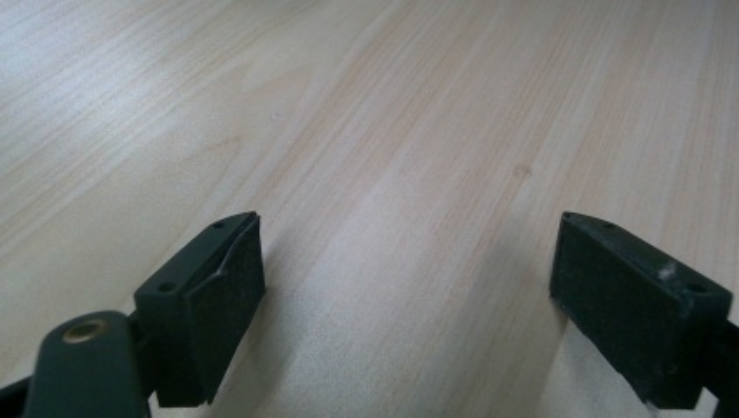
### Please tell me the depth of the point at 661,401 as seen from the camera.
Approx. 6.4 cm

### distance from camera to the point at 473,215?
Approx. 11.6 cm

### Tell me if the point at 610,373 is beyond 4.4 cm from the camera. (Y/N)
Y

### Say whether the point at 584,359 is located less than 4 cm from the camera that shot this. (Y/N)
N

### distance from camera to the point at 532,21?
Approx. 16.1 cm

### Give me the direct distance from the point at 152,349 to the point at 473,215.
Approx. 8.9 cm

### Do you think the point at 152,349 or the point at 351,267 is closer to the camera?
The point at 152,349

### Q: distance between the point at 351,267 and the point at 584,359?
Approx. 6.5 cm

